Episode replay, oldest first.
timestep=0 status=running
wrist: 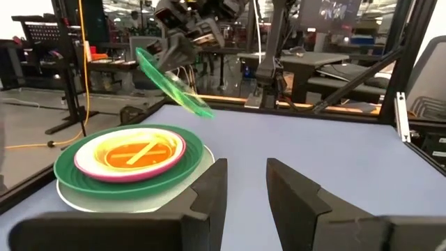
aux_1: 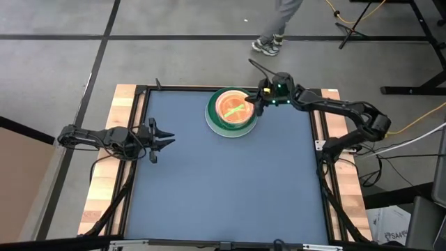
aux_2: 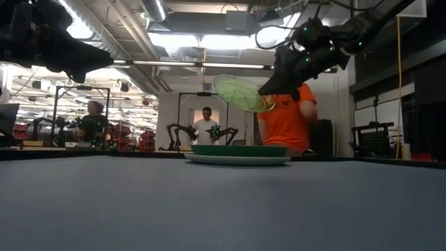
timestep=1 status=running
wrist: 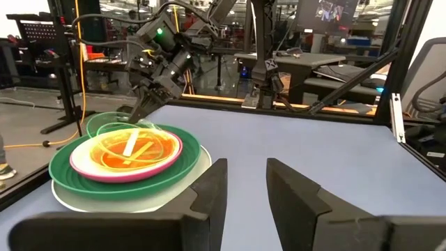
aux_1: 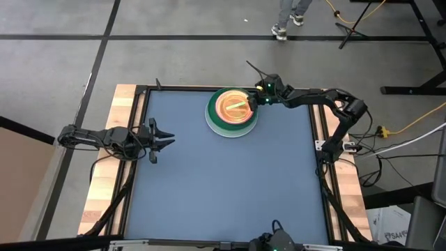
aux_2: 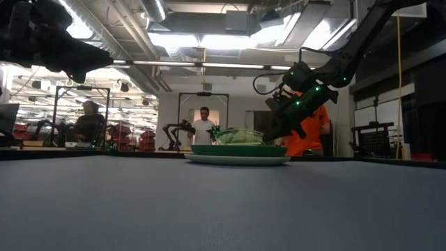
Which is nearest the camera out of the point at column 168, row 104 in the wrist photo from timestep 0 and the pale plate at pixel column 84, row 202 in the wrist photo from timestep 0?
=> It looks like the pale plate at pixel column 84, row 202 in the wrist photo from timestep 0 is nearer.
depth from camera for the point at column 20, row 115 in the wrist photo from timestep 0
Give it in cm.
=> Roughly 298.6 cm from the viewpoint.
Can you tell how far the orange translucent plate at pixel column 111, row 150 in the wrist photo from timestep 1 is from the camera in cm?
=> It's about 43.5 cm away.
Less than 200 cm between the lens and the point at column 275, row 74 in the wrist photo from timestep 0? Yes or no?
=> yes
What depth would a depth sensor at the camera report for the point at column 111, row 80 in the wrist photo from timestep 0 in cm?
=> Maybe 384.4 cm.
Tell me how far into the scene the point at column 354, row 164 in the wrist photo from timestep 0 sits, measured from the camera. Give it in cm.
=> 48.1 cm or so.
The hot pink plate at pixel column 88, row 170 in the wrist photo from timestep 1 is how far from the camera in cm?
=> I'd estimate 35.7 cm.
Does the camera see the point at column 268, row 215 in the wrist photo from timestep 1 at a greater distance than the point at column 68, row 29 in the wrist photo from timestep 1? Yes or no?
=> no
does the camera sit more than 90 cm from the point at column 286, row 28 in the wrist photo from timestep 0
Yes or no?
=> no
